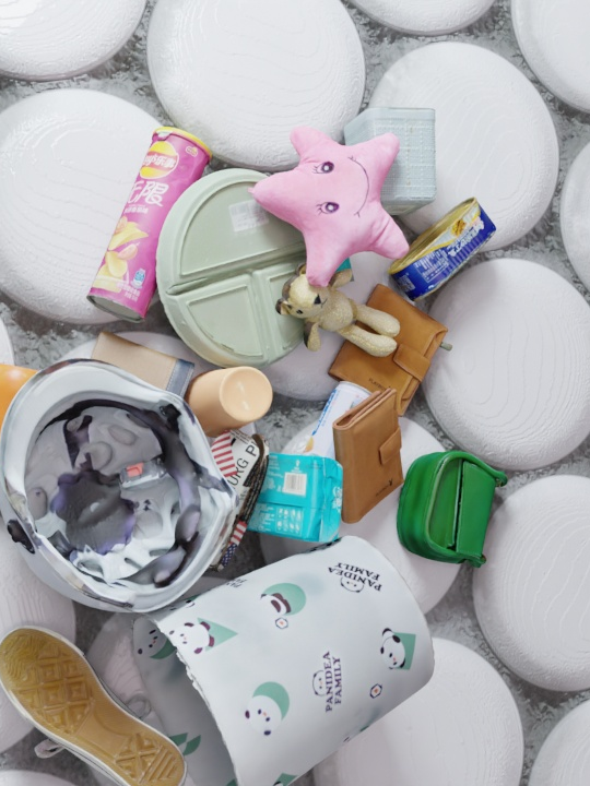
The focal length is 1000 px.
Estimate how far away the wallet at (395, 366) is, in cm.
121.5
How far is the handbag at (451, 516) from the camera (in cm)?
120.3
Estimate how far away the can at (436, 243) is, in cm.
122.1
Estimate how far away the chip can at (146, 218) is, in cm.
111.8
